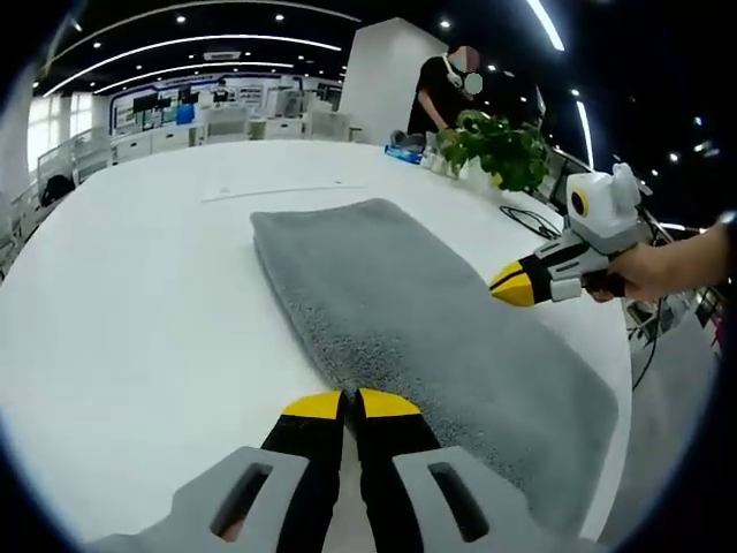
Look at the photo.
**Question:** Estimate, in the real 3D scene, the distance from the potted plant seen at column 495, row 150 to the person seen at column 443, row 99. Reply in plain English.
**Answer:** About 101.4 centimeters.

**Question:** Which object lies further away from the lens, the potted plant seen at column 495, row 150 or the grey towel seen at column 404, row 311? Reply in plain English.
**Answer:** I'd go with the potted plant.

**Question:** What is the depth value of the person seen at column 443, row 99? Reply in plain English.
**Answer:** Close to 118.1 centimeters.

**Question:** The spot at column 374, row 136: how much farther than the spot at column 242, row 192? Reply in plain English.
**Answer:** 242.9 centimeters farther.

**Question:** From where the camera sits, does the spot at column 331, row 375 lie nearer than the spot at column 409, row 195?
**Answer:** yes

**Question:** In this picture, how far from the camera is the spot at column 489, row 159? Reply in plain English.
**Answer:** I'd estimate 56.2 centimeters.

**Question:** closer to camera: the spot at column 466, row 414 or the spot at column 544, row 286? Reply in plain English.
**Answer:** The spot at column 466, row 414 is nearer.

